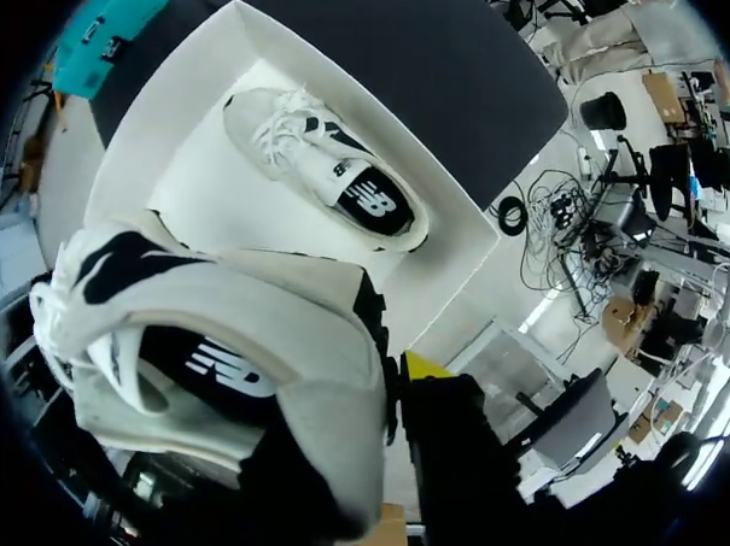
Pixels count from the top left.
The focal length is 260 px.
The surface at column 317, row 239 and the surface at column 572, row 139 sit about 168.6 centimeters from each other.
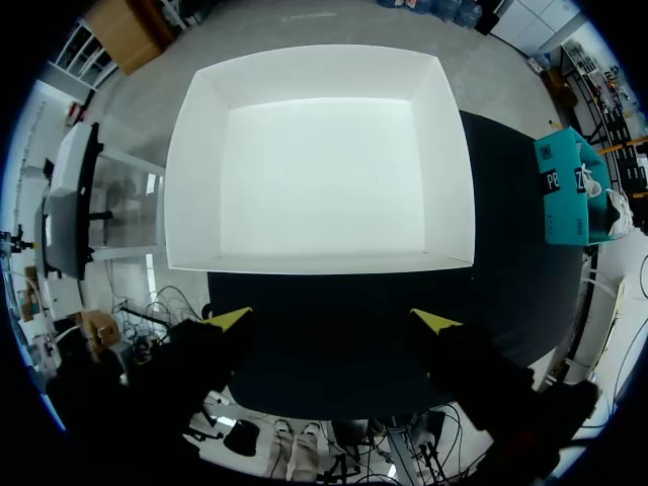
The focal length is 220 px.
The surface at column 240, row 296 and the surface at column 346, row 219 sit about 23.5 centimeters from each other.
